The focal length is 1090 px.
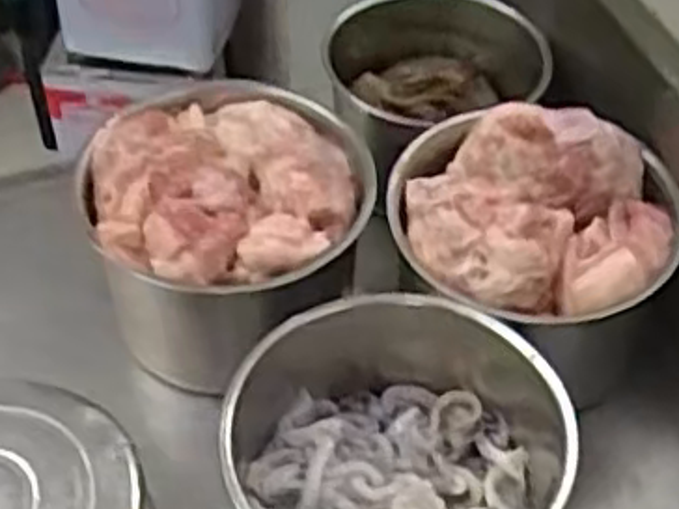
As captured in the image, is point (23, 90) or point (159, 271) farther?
point (23, 90)

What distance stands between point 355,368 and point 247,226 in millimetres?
108

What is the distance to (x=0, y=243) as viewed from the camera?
31.32 inches

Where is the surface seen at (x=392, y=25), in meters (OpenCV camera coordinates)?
(0.042, -0.178, 0.859)

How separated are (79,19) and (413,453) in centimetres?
153.4

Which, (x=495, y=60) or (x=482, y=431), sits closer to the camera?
(x=482, y=431)

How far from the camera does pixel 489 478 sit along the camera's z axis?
60.7 cm

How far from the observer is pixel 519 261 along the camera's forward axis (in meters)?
0.614

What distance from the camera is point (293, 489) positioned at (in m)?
0.586

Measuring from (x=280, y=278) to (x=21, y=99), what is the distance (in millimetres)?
2056

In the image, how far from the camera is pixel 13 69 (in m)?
2.546

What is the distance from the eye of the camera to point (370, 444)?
24.28 inches

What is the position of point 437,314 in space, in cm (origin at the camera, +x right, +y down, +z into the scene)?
(5.6, 3.4, 61.4)

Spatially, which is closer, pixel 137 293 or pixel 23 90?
pixel 137 293

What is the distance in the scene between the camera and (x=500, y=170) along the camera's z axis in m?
0.662

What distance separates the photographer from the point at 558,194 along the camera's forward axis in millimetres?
655

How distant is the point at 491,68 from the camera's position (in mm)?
853

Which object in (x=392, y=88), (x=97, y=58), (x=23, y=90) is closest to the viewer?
(x=392, y=88)

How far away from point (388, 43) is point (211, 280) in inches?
13.10

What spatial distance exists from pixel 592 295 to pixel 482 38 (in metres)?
0.306

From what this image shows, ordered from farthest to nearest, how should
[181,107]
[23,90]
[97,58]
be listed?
1. [23,90]
2. [97,58]
3. [181,107]

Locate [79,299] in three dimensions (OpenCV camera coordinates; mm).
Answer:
(-181, 32, 774)

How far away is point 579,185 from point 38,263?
38.1cm
